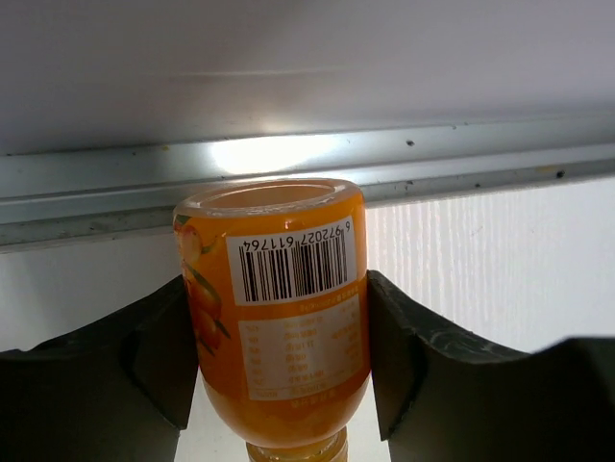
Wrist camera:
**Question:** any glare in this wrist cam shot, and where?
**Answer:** yes, on the metal strip

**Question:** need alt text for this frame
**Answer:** An upside-down orange bottle between two black gripper fingers, near a metal strip.

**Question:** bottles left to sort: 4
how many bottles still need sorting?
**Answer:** There are 4 bottles left to sort.

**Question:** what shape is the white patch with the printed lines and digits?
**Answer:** roughly rectangular

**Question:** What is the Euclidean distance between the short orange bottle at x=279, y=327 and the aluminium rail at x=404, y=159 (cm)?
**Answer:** 11.8

